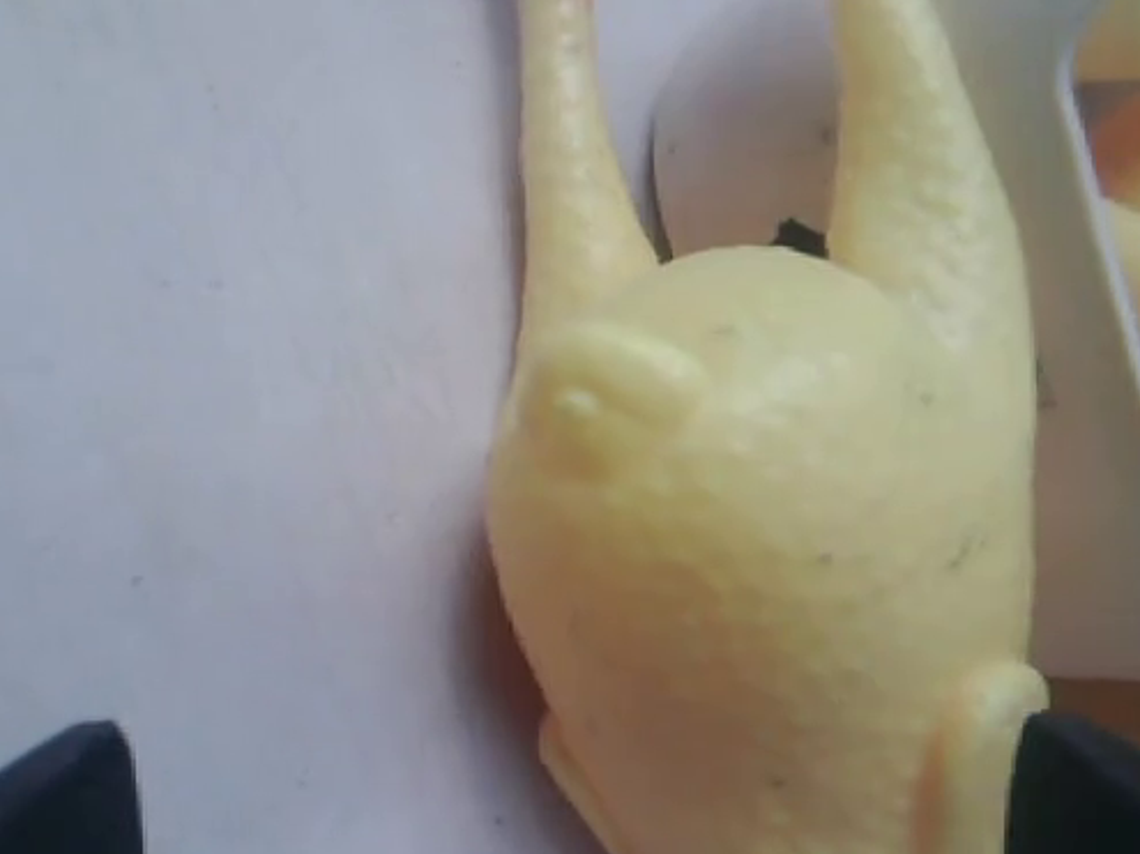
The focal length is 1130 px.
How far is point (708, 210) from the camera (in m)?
0.231
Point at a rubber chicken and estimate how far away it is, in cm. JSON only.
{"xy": [761, 461], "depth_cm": 14.4}
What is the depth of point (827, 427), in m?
0.147
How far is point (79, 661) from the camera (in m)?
0.154
